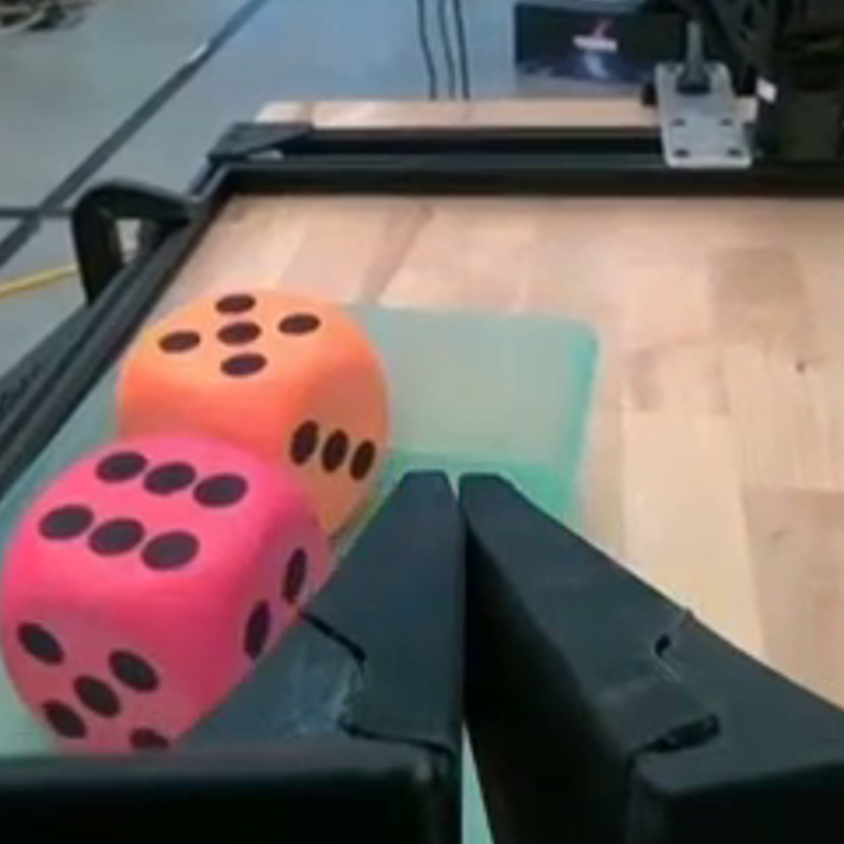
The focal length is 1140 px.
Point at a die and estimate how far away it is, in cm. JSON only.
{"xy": [166, 569], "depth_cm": 31.0}
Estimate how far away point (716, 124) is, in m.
0.727
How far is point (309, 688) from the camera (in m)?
0.066
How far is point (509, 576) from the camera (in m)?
0.084
